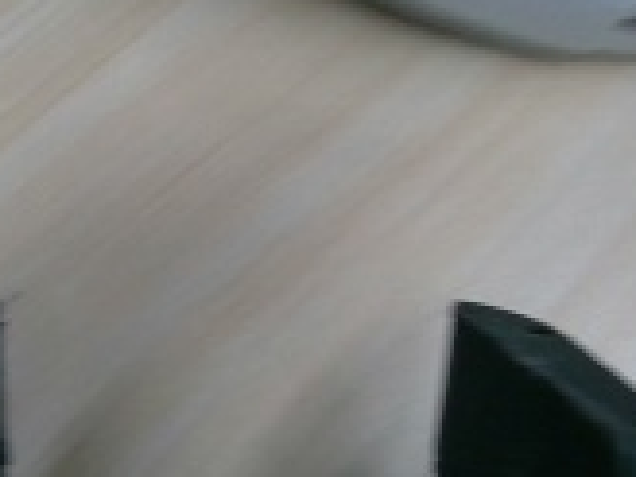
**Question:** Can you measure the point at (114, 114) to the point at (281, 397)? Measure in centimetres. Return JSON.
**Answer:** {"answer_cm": 5.7}

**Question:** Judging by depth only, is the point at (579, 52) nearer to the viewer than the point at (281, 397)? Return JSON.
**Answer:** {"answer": false}

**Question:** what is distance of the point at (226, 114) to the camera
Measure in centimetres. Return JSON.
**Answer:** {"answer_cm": 14.8}

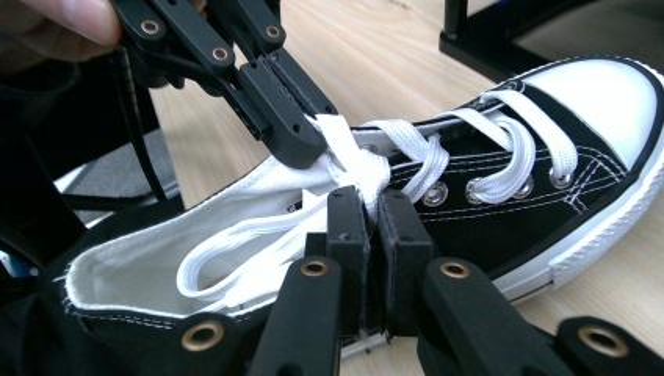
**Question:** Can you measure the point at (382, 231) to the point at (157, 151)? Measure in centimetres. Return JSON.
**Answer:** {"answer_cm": 144.1}

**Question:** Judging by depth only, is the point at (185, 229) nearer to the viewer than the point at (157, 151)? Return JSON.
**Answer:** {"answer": true}

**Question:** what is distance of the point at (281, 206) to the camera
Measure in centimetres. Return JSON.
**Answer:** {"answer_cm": 12.9}

